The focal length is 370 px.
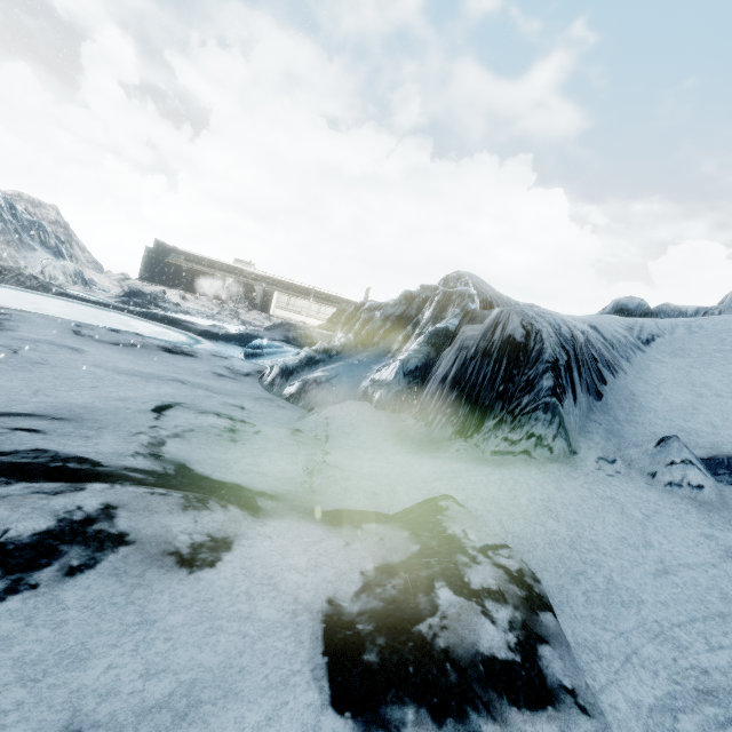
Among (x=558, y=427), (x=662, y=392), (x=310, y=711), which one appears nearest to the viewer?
(x=310, y=711)

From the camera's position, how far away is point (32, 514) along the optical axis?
232 centimetres

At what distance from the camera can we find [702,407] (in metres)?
6.09

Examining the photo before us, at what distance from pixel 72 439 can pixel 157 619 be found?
8.97 ft

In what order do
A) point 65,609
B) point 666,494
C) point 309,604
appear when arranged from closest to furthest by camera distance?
point 65,609 → point 309,604 → point 666,494

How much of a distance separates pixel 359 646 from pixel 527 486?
2927 millimetres

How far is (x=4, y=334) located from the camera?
8.30m

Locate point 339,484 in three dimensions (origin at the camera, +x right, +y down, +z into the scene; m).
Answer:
(-0.34, 1.49, 4.60)

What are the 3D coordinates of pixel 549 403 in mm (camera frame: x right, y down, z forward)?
(2643, 535, 5270)

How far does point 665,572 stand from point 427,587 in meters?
2.15

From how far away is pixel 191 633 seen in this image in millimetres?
2037

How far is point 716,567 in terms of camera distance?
10.3 feet

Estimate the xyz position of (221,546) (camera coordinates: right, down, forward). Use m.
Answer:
(-1.08, 1.35, 2.74)

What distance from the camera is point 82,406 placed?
530 centimetres

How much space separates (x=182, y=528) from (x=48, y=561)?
0.78 meters

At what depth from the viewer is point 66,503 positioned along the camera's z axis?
2518mm

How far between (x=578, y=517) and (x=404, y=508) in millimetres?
1784

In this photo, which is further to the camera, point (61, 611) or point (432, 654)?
point (432, 654)

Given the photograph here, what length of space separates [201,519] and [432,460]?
11.2 feet

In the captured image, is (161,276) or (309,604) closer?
(309,604)

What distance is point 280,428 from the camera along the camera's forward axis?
265 inches

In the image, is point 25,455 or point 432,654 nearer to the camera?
point 432,654

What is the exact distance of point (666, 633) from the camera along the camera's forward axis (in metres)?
2.59
